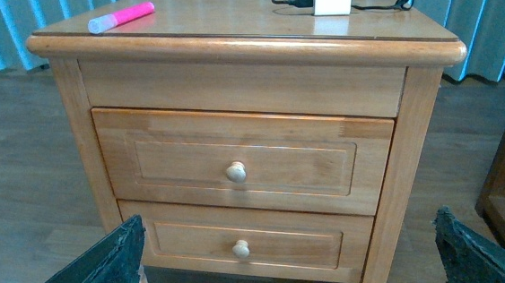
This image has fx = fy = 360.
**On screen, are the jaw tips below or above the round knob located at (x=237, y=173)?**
Below.

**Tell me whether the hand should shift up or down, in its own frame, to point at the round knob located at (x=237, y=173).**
Down.

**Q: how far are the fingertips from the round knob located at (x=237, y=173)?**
About 14 in.

